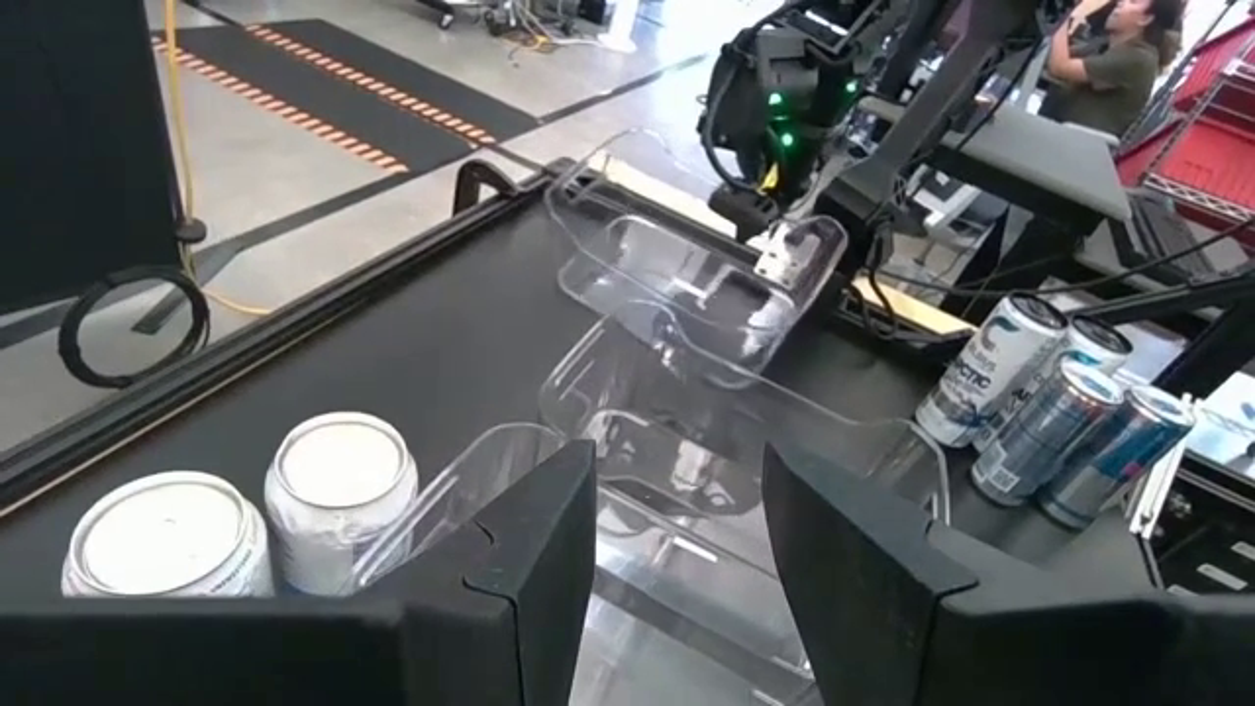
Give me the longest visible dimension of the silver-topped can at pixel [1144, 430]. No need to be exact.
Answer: 14cm
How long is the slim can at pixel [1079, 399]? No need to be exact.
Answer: 14cm
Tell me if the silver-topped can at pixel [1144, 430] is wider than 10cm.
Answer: No
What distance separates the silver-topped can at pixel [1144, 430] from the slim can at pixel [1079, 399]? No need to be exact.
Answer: 6cm
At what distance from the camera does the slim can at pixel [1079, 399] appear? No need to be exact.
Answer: 52cm
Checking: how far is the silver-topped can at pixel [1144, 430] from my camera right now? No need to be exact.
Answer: 52cm
